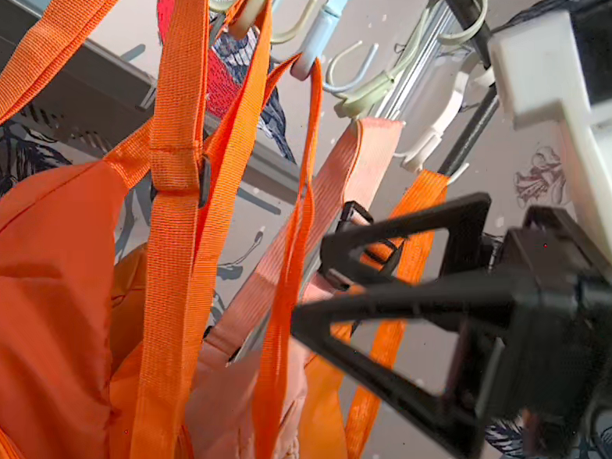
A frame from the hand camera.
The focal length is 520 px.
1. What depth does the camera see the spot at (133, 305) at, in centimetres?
37.6 cm
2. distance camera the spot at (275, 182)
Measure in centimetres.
89.2 cm
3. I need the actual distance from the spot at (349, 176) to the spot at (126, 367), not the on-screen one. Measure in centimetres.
24.6 cm
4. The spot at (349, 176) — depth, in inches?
19.4 in
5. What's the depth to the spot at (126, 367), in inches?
14.0 in
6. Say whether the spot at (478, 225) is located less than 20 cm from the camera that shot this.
no
